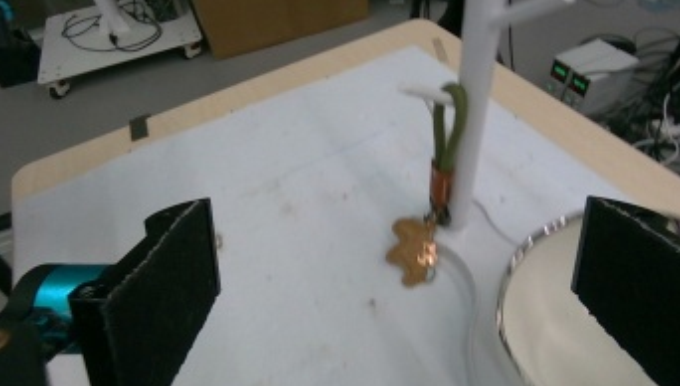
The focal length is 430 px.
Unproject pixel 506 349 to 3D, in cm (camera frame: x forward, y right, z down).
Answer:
(22.6, 8.8, 8.3)

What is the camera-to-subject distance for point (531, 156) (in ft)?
1.375

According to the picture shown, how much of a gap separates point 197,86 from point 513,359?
1758 mm

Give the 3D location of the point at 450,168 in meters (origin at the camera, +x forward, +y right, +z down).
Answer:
(0.300, 0.077, -0.017)

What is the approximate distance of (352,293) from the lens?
0.337 meters

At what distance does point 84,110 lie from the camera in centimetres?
173.7

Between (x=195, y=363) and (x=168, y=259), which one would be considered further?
(x=195, y=363)

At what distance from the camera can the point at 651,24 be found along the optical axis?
1761mm

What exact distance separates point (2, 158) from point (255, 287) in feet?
5.539

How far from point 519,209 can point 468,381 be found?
0.161m

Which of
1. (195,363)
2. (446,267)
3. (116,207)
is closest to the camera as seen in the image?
(195,363)

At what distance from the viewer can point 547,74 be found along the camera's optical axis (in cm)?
159.9

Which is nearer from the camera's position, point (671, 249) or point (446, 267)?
point (671, 249)

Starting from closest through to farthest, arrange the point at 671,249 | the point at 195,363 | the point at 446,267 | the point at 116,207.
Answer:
1. the point at 671,249
2. the point at 195,363
3. the point at 446,267
4. the point at 116,207

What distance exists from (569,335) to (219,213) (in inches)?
12.00

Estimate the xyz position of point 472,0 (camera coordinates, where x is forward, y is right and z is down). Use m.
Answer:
(0.224, 0.069, -0.100)

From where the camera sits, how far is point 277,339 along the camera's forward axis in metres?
0.319

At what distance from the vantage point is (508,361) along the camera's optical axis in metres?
0.222

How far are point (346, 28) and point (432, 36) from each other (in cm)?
145.7

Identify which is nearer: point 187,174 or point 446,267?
point 446,267

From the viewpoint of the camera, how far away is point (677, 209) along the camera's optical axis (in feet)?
1.198

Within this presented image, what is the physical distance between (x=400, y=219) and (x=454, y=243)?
0.047 meters

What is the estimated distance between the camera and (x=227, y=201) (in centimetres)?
42.2
